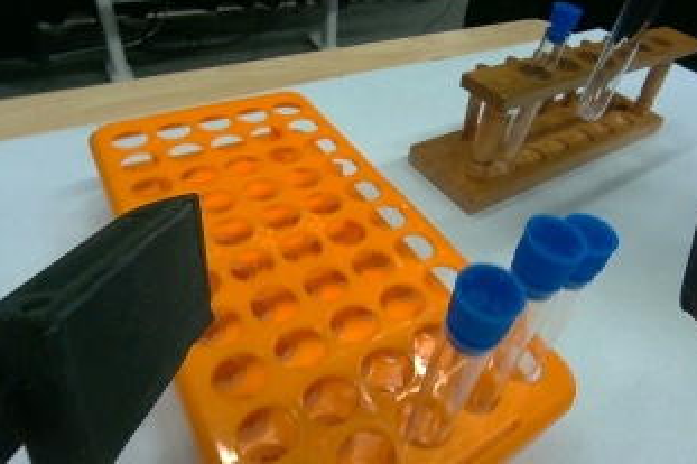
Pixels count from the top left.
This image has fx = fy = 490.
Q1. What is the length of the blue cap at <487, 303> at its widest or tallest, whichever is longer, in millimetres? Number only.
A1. 21

